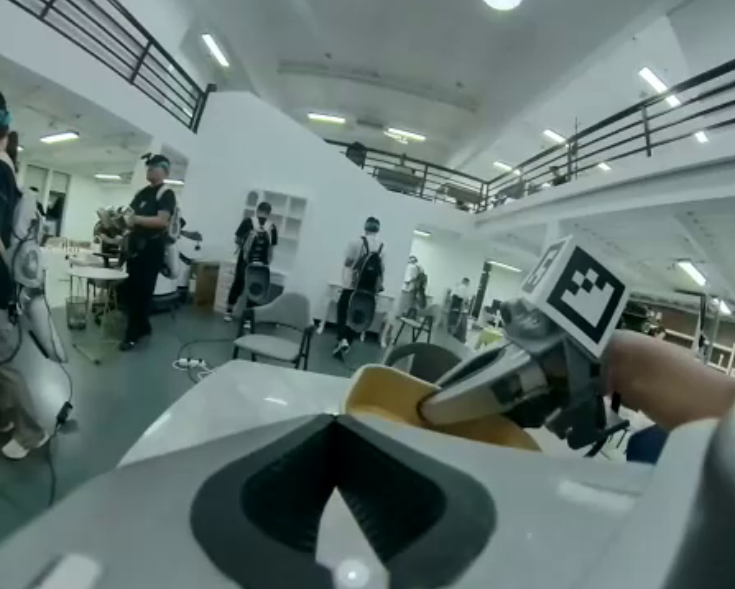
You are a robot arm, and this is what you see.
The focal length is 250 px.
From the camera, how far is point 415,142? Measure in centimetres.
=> Around 701 centimetres.
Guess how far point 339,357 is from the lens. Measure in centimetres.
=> It's roughly 275 centimetres from the lens.
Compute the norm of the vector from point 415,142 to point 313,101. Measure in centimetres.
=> I'd say 327 centimetres.
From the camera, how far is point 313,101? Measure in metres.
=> It's 5.95 metres away.
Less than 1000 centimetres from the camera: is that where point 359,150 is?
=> yes
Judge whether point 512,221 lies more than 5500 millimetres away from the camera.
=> no
